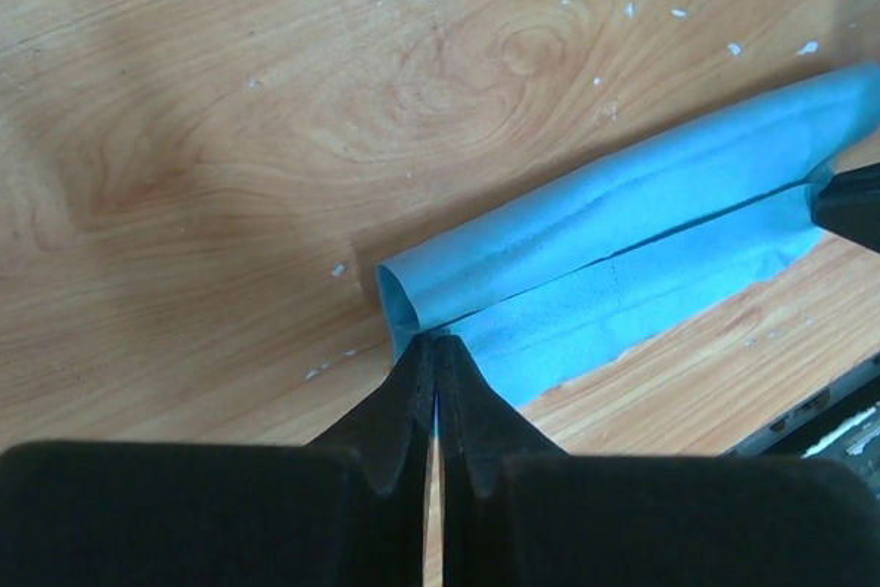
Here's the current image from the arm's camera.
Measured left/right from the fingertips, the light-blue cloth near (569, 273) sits 3 cm right.
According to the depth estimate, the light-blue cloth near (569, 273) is 15 cm from the camera.
